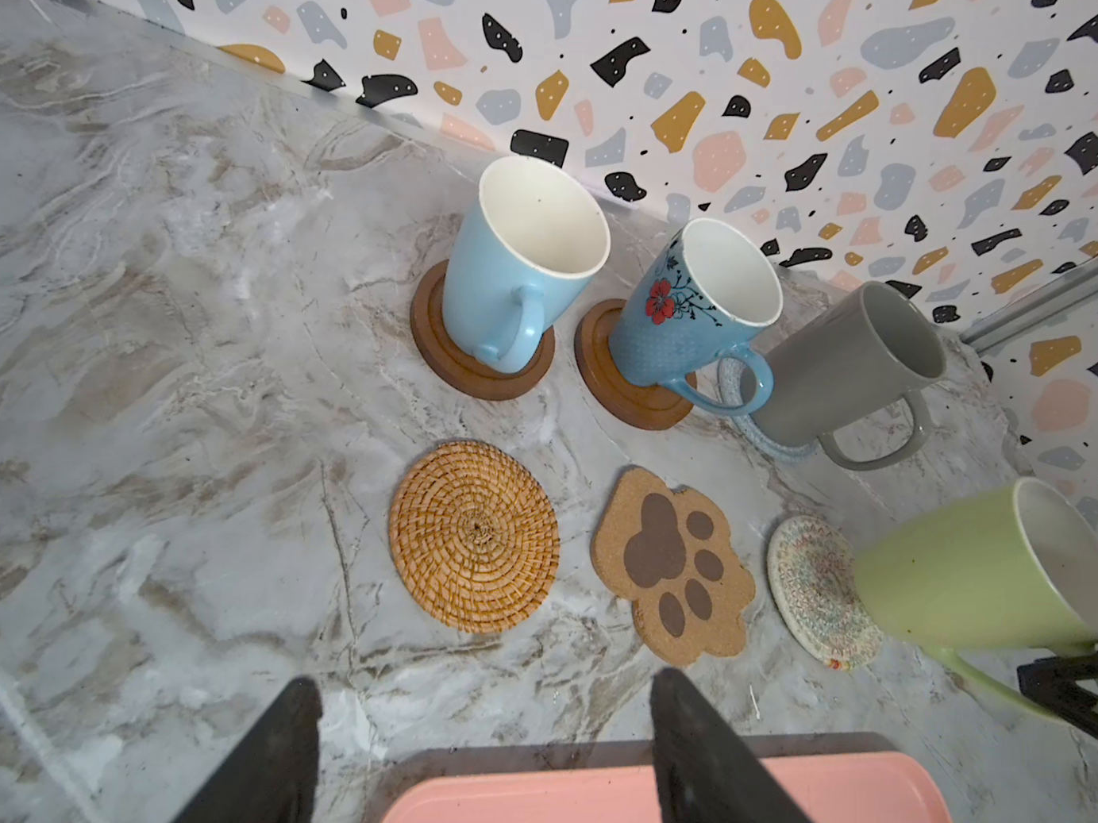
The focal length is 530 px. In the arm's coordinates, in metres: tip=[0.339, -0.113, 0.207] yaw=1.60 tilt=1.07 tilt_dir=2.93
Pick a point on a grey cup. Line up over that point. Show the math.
Grey cup: at (861, 360)
Spot straight below the gripper: (324, 730)
Offset right in the image: about 0.321 m
Offset up in the image: about 0.207 m
Image right, in the arm's axes = (cos(yaw), sin(yaw)) = (cos(1.60), sin(1.60)) = (-0.029, 1.000)
Image up, in the arm's axes = (-sin(yaw), cos(yaw)) = (-1.000, -0.029)
Move = offset right * image right + offset up * image up = 0.321 * (-0.029, 1.000) + 0.207 * (-1.000, -0.029) = (-0.216, 0.315) m
Goal = tip + move = (0.339, -0.113) + (-0.216, 0.315) = (0.123, 0.202) m
Length of the move = sqrt((-0.216)^2 + 0.315^2) = 0.382 m
Lined up already (within 0.02 m)? 0.382 >= 0.02, so no
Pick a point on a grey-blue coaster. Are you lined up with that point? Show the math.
Grey-blue coaster: at (733, 380)
Spot straight below the gripper: (324, 730)
Offset right in the image: about 0.310 m
Offset up in the image: about 0.246 m
Image right, in the arm's axes = (cos(yaw), sin(yaw)) = (cos(1.60), sin(1.60)) = (-0.029, 1.000)
Image up, in the arm's axes = (-sin(yaw), cos(yaw)) = (-1.000, -0.029)
Move = offset right * image right + offset up * image up = 0.310 * (-0.029, 1.000) + 0.246 * (-1.000, -0.029) = (-0.255, 0.303) m
Goal = tip + move = (0.339, -0.113) + (-0.255, 0.303) = (0.084, 0.190) m
Length of the move = sqrt((-0.255)^2 + 0.303^2) = 0.396 m
Lined up (within 0.02 m)? 0.396 >= 0.02, so no
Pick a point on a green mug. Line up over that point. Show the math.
Green mug: at (993, 574)
Spot straight below the gripper: (324, 730)
Offset right in the image: about 0.329 m
Offset up in the image: about 0.065 m
Image right, in the arm's axes = (cos(yaw), sin(yaw)) = (cos(1.60), sin(1.60)) = (-0.029, 1.000)
Image up, in the arm's axes = (-sin(yaw), cos(yaw)) = (-1.000, -0.029)
Move = offset right * image right + offset up * image up = 0.329 * (-0.029, 1.000) + 0.065 * (-1.000, -0.029) = (-0.075, 0.327) m
Goal = tip + move = (0.339, -0.113) + (-0.075, 0.327) = (0.264, 0.214) m
Length of the move = sqrt((-0.075)^2 + 0.327^2) = 0.335 m
Lined up already (within 0.02 m)? 0.335 >= 0.02, so no
